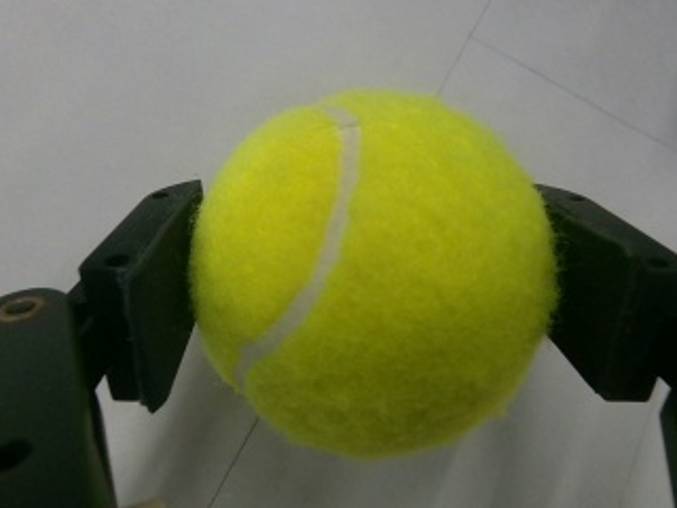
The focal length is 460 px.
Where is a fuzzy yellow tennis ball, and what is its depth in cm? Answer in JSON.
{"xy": [373, 278], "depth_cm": 6.0}
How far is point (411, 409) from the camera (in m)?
0.065
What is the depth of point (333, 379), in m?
0.063
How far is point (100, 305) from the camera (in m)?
0.073
